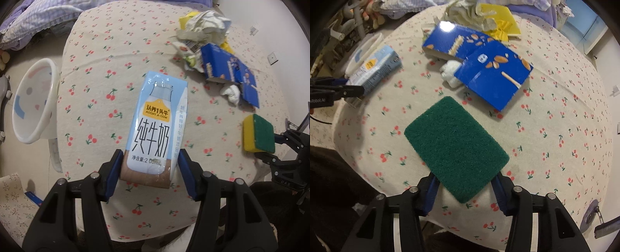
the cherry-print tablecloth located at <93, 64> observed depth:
17cm
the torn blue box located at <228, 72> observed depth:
15cm
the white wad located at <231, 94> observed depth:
16cm
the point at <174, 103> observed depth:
12cm
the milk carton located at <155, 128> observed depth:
11cm
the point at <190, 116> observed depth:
16cm
